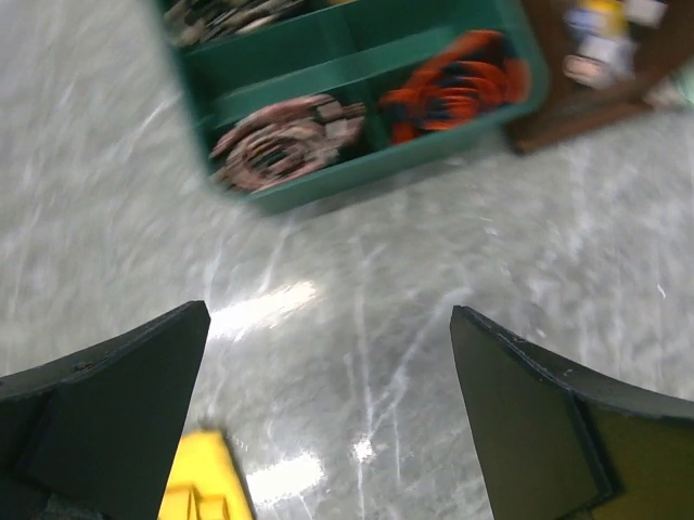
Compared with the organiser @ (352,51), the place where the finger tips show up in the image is lower.
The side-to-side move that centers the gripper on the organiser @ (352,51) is 0.008 metres right.
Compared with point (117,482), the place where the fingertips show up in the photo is higher.
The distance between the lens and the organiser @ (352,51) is 0.362 metres.
